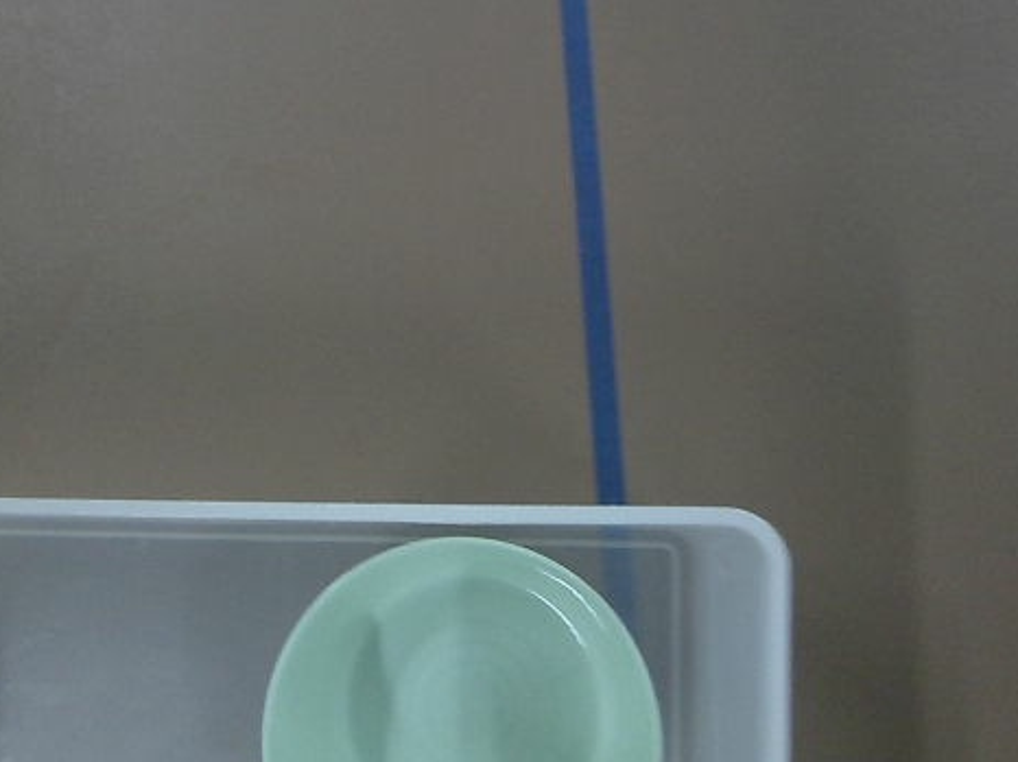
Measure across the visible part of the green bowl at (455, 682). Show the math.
True size ~ 12.1 cm
Edge pixels: (274, 677), (647, 677)
Size in pixels = 647 - 274 = 373 px
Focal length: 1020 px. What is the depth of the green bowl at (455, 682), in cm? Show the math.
Depth = focal length * true size / size in pixels = 1020 * 12.1 / 373 = 33.1 cm
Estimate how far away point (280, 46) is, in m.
0.380
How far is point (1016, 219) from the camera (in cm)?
32.8
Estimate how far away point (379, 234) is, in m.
0.361
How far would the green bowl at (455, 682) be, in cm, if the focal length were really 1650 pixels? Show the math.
Depth = focal length * true size / size in pixels = 1650 * 12.1 / 373 = 53.5 cm
